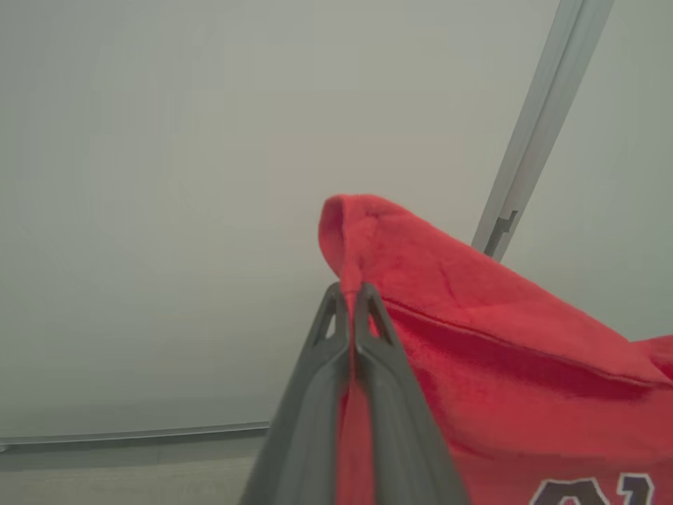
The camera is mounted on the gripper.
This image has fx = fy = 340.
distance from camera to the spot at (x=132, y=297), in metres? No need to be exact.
about 0.41 metres

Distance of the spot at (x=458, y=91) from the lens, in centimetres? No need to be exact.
about 34 centimetres

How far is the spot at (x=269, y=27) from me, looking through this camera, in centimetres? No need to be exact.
about 29 centimetres

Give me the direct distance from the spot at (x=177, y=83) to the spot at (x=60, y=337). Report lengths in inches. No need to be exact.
about 13 inches

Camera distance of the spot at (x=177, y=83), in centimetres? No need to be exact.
about 31 centimetres

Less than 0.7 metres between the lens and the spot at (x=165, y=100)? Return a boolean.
true

